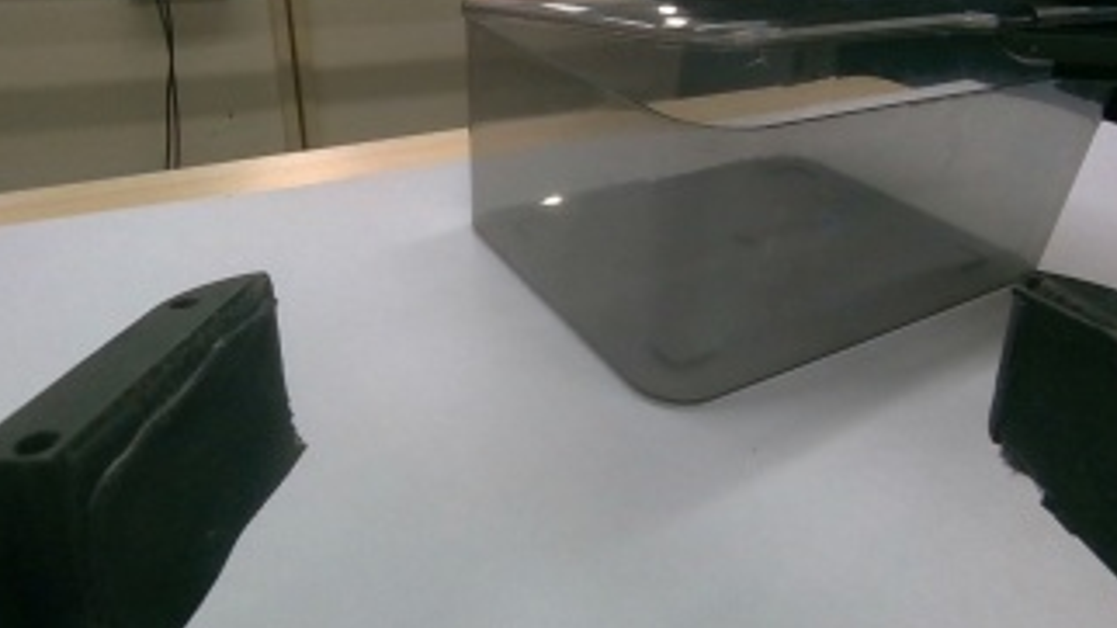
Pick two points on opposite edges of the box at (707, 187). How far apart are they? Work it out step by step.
Actual span ≈ 25.3 cm
Edge pixels: (472, 196), (1072, 175)
Span in pixels = √((1072 − 472)² + (196 − 175)²) = 600 px
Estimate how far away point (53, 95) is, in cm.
122.3
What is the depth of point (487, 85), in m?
0.302
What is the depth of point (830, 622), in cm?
18.4
